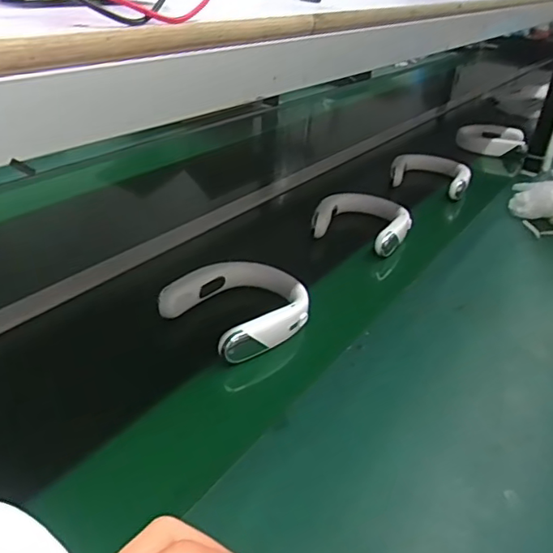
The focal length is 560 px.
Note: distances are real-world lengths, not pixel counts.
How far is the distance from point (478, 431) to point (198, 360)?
44.1 cm

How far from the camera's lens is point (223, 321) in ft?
3.035

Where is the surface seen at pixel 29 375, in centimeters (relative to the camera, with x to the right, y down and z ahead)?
(-38.4, 15.5, 87.4)

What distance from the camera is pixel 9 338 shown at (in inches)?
34.44

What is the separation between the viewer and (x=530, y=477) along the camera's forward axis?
62.3 cm

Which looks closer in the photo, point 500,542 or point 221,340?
point 500,542

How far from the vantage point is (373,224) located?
118.5 centimetres

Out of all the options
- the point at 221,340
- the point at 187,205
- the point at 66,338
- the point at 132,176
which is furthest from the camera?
the point at 187,205

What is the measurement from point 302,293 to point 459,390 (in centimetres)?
28.1

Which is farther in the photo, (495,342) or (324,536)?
(495,342)

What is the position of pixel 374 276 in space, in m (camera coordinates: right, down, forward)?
(0.191, -0.001, 1.098)

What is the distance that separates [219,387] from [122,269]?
30.8 centimetres

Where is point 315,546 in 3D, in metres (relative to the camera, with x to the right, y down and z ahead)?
(0.037, 0.258, 0.536)

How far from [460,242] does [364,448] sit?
73.6cm

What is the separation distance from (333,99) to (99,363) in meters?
1.895

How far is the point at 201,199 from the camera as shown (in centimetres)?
183.8

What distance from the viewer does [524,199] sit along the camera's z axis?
1369 mm

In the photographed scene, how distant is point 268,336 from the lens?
78.2cm

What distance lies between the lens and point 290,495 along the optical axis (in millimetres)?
570

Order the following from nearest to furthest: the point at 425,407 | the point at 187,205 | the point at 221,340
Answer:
the point at 425,407, the point at 221,340, the point at 187,205

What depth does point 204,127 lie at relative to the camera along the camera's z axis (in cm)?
179.1

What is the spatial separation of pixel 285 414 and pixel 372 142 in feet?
4.970
